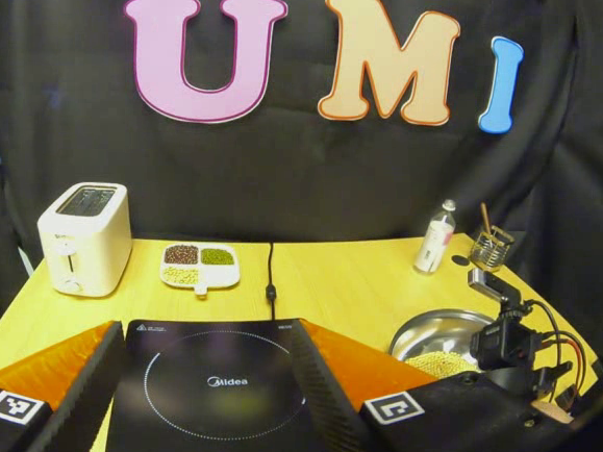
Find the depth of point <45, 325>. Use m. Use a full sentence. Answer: The estimated depth of point <45, 325> from the camera is 0.388 m.
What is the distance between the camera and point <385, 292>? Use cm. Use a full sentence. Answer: From where the picture was taken, point <385, 292> is about 65.7 cm away.
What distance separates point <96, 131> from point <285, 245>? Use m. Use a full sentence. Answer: Point <96, 131> and point <285, 245> are 0.503 m apart.
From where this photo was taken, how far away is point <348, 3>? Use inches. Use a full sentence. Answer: From the viewpoint of this photo, point <348, 3> is 19.7 in away.
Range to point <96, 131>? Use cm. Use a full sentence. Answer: The range from the camera to point <96, 131> is 54.7 cm.
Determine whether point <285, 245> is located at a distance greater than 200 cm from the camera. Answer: no
